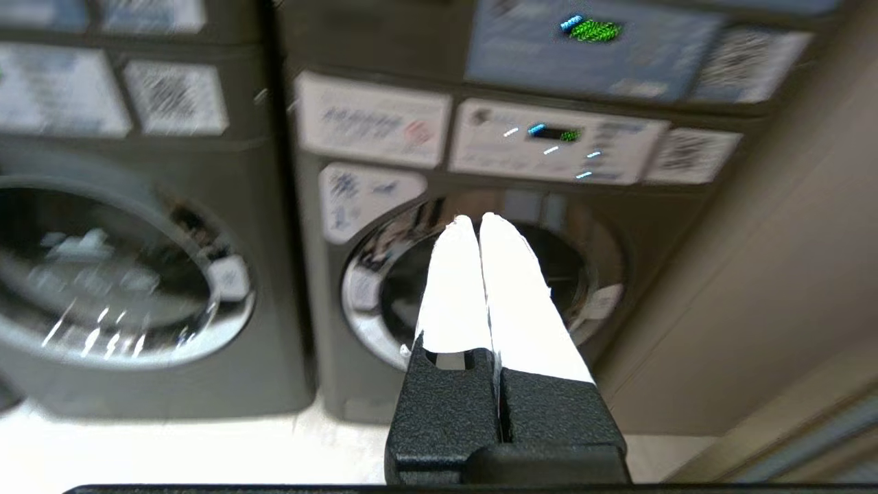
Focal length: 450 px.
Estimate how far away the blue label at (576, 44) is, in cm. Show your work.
True size ≈ 28.2 cm
Edge pixels: (473, 35), (703, 56)
Size in pixels = sqrt((703 - 473)^2 + (56 - 35)^2) = 231 px
Depth = focal length * true size / size in pixels = 450 * 28.2 / 231 = 54.9 cm
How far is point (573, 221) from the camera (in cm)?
72.9
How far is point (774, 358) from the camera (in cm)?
105.0
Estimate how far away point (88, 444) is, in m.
1.103
